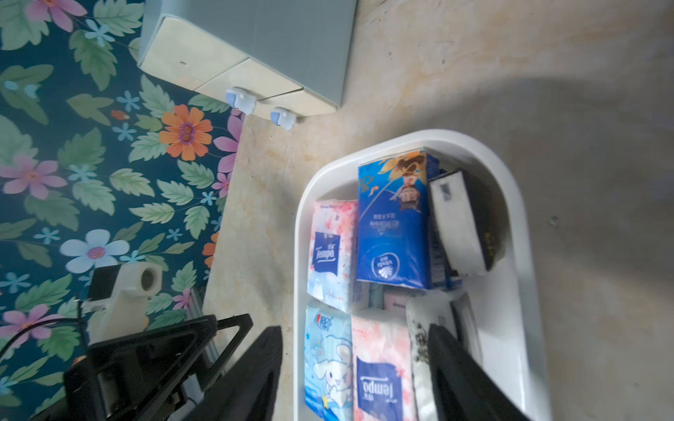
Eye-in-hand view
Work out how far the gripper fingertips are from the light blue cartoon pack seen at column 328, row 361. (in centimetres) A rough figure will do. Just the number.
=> 8
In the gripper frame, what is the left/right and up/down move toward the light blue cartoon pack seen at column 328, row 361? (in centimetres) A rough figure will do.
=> 1 left, 7 down
